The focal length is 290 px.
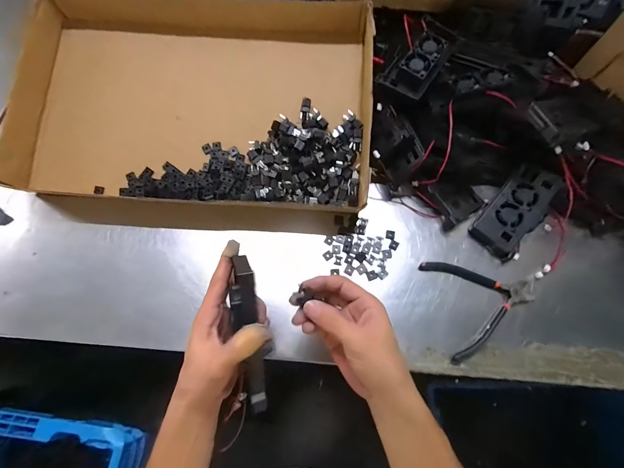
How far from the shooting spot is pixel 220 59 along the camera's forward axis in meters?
0.522

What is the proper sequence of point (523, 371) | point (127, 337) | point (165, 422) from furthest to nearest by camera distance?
point (127, 337)
point (523, 371)
point (165, 422)

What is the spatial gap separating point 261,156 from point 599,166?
0.507 metres

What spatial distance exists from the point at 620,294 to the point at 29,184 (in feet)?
2.834

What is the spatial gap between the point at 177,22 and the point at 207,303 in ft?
1.684

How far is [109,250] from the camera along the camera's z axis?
0.424m

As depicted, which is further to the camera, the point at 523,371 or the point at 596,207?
the point at 596,207

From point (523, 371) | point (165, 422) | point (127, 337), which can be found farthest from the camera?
point (127, 337)

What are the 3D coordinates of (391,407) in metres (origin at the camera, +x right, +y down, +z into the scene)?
(0.073, 0.159, 0.270)

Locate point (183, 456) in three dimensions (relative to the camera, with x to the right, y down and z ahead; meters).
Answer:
(-0.124, 0.214, 0.283)

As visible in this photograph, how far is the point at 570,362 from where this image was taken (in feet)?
1.201

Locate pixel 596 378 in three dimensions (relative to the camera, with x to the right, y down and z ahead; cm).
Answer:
(34.3, 17.4, 35.4)

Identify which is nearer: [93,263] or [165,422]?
[165,422]

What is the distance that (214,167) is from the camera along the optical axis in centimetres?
44.6

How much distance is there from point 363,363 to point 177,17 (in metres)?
0.616

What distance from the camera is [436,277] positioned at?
41.1cm

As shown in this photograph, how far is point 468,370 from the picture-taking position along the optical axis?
36.6cm

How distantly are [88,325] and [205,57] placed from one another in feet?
1.537

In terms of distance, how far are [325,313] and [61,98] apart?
1.786 ft

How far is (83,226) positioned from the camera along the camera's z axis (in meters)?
0.427

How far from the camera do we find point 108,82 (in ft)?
1.623

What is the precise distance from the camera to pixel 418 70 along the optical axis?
0.416 metres

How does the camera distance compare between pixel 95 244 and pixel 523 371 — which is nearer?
pixel 523 371
